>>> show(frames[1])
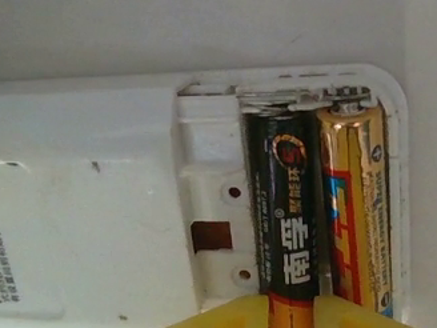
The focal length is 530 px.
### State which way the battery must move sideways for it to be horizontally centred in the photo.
Left.

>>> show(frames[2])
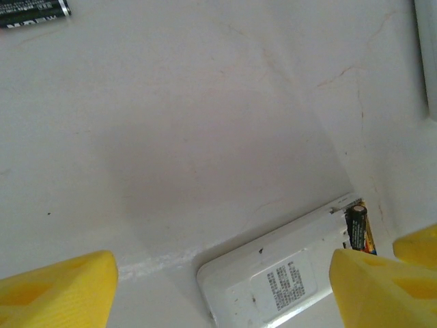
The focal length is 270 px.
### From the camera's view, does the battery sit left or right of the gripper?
Right.

